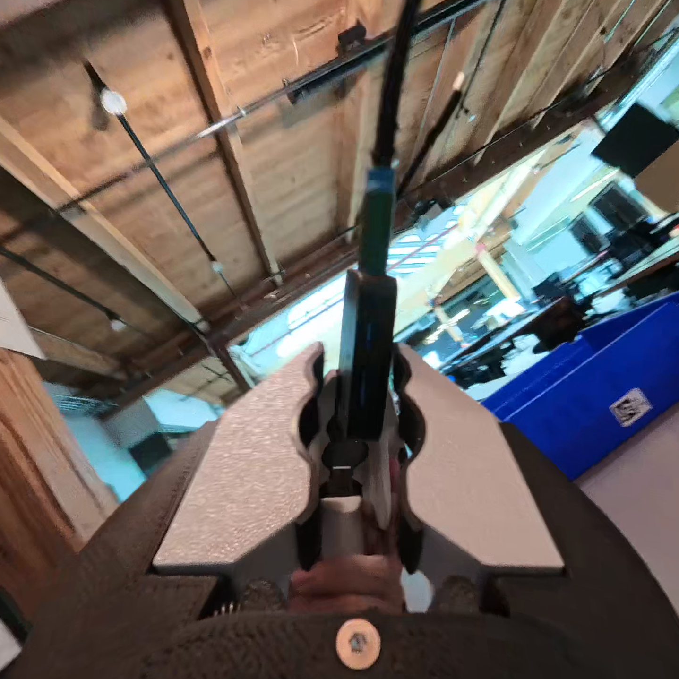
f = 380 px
- the depth at the green collar at pixel <379, 220>? A rough figure will do. Tell me briefly.
- Its depth is about 12 centimetres.
- how far away is the blue bin at pixel <607, 397> from the camera in this shot
A rough figure will do. Tell me briefly.
- The camera is 42 centimetres from the blue bin at pixel <607, 397>.
- At what distance from the camera does the spot at <370, 242> appear? A rough figure will do. Tell me briefly.
- Roughly 13 centimetres from the viewpoint.
- What's the distance from my viewpoint to the spot at <319, 167>? A rough figure will do. Tell me briefly.
- 457 centimetres, roughly.
- Is the spot at <461, 480> nearer than 3.2 centimetres to the camera or not?
- No
- What distance separates the spot at <378, 264> from the camera? A rough figure will do. Tell me briefly.
- I'd estimate 13 centimetres.
